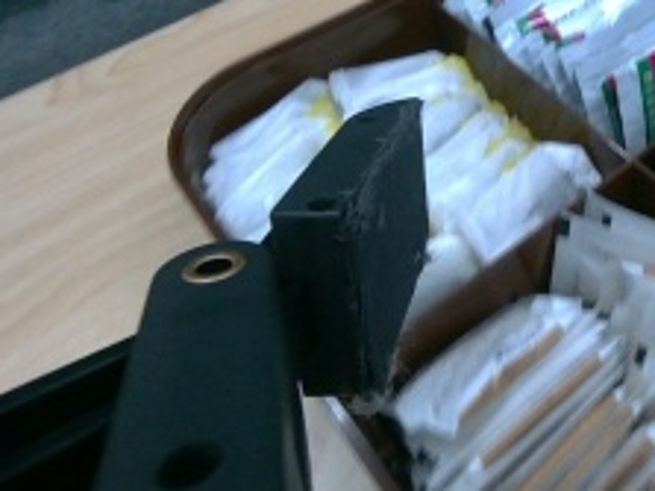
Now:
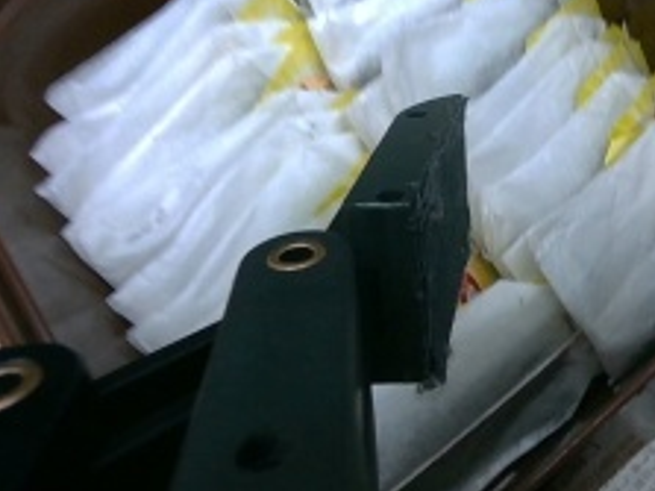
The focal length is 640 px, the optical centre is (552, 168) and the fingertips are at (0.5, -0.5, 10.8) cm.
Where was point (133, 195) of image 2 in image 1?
[250, 198]
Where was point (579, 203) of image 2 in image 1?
[483, 199]
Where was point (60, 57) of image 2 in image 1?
[218, 132]
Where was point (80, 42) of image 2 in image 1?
[227, 126]
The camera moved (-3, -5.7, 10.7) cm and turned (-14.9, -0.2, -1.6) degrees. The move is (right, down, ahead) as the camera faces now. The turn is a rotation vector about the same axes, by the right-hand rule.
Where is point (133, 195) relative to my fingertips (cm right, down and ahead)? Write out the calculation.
In image 1: (250, 198)
Lens distortion: small
Corrected for the turn = (250, 198) rotated by (14.9, 0.2, 1.6) degrees = (247, 21)
Parallax in y = 21 - 195 = -174 px
Pixels from centre = 21 - 168 = -147 px
Depth = (focal length * move down - pixels from centre * move ahead) / parallax = (640 * (-5.7) - (-147) * 10.7) / (-174) = (-3648 - (-1572.9)) / (-174) = -2075.1 / (-174) = 11.9 cm
Right of the camera = (x - centre x) * depth / focal length = (133 - 552) * 11.9 / 640 = -7.8 cm
Down from the camera = (y - centre y) * depth / focal length = (195 - 168) * 11.9 / 640 = 0.5 cm
From the fingertips = (right, down, depth) - fingertips = (-7.8, 0.5, 11.9) - (0.5, -0.5, 10.8) = (-8.3, 1.0, 1.1) cm
If I closed now, would that point be between the fingertips? no
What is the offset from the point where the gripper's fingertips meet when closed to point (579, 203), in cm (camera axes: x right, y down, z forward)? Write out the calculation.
In image 1: (483, 199)
Lens distortion: small
Corrected for the turn = (483, 199) rotated by (14.9, 0.2, 1.6) degrees = (485, 29)
Parallax in y = 29 - 203 = -174 px
Pixels from centre = 29 - 168 = -139 px
Depth = (focal length * move down - pixels from centre * move ahead) / parallax = (640 * (-5.7) - (-139) * 10.7) / (-174) = (-3648 - (-1487.3)) / (-174) = -2160.7 / (-174) = 12.4 cm
Right of the camera = (x - centre x) * depth / focal length = (579 - 552) * 12.4 / 640 = 0.5 cm
Down from the camera = (y - centre y) * depth / focal length = (203 - 168) * 12.4 / 640 = 0.7 cm
From the fingertips = (right, down, depth) - fingertips = (0.5, 0.7, 12.4) - (0.5, -0.5, 10.8) = (0.0, 1.2, 1.6) cm
If I closed now, would that point be between the fingertips? maybe
